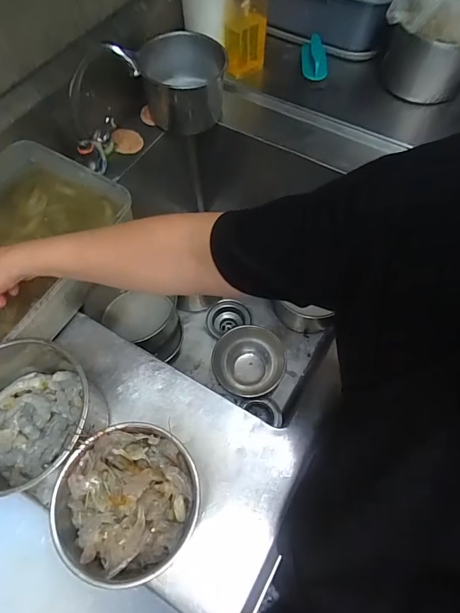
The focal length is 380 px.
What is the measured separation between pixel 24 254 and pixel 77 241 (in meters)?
0.066

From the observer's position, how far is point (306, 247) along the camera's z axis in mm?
398

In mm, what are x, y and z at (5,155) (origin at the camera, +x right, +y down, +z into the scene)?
(-365, -246, 621)

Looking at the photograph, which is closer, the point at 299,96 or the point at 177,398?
the point at 177,398

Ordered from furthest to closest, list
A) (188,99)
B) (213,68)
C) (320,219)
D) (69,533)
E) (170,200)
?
(170,200) → (213,68) → (188,99) → (69,533) → (320,219)

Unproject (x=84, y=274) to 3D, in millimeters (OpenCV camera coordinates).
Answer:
(-172, -38, 450)

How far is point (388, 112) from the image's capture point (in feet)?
2.752

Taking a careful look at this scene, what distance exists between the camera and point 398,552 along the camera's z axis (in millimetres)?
270

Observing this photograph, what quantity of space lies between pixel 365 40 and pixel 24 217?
0.809 m

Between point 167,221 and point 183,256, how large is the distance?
41 millimetres

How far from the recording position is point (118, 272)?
434 millimetres

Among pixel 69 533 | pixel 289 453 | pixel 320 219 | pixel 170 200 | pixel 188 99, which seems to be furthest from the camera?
pixel 170 200

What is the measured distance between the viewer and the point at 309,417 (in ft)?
1.760

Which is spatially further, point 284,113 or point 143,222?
point 284,113

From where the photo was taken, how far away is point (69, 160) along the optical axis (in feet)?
2.070

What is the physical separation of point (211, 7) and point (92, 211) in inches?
20.12

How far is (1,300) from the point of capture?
53.1cm

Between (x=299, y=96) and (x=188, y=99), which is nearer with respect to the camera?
(x=188, y=99)

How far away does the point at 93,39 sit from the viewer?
28.83 inches

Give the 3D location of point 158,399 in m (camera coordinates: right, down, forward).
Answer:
(-0.106, 0.137, 0.555)

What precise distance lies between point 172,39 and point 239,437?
77.8 centimetres

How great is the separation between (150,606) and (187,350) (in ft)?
1.877

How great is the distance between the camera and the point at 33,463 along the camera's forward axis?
45.1 cm
